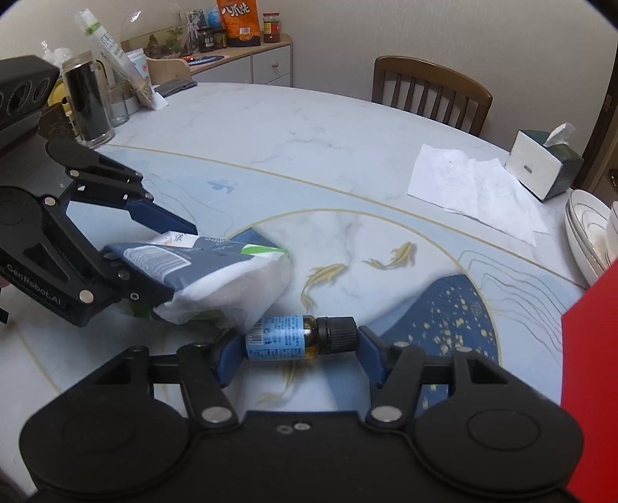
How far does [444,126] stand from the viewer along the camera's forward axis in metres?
0.428

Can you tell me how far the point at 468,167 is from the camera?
0.331 m

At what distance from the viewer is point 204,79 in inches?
25.22

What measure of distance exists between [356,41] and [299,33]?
245 millimetres

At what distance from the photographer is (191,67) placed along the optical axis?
0.613 meters

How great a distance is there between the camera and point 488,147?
396mm

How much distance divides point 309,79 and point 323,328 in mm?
1235

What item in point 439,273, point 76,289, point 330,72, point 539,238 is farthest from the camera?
point 330,72

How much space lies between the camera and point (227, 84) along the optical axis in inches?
21.76

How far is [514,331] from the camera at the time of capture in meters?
0.187

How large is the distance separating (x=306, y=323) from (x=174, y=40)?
1.046 meters

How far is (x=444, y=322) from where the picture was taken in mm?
195

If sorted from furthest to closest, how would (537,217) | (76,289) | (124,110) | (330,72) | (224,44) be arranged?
(330,72) > (224,44) > (124,110) > (537,217) > (76,289)

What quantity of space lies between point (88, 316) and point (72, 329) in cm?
12.4

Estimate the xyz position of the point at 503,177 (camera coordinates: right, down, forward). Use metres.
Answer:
(0.283, -0.123, 0.320)

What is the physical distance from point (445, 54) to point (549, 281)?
98.2 cm

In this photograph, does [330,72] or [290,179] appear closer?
[290,179]

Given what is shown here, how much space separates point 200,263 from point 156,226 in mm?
108

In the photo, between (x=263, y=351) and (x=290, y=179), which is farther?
(x=290, y=179)

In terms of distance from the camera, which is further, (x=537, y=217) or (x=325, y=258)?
(x=537, y=217)

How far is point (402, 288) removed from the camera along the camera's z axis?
0.214 meters

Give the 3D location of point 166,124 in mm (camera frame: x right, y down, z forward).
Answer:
(-236, -242, 417)

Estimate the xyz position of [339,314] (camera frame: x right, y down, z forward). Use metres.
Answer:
(0.026, 0.035, 0.199)
